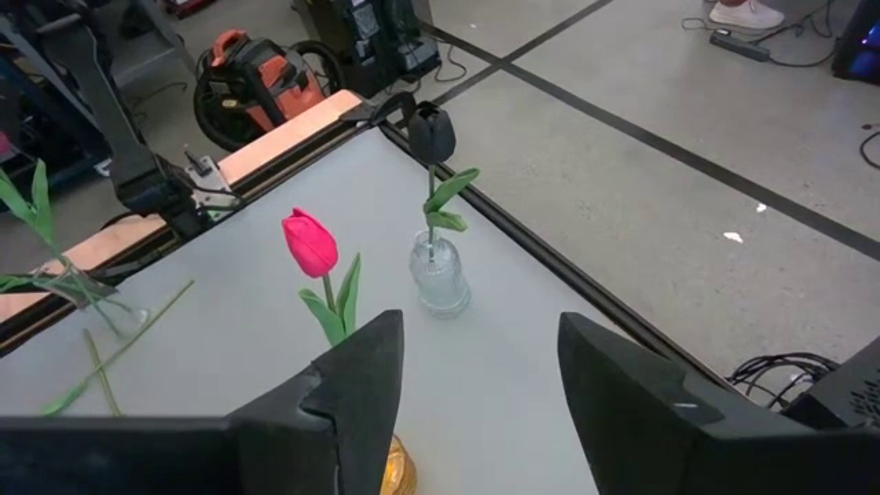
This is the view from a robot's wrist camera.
Query: Quick check: the narrower leaf located at 442,219 or the red tulip located at 310,239, which is closer to the claw?
Result: red tulip
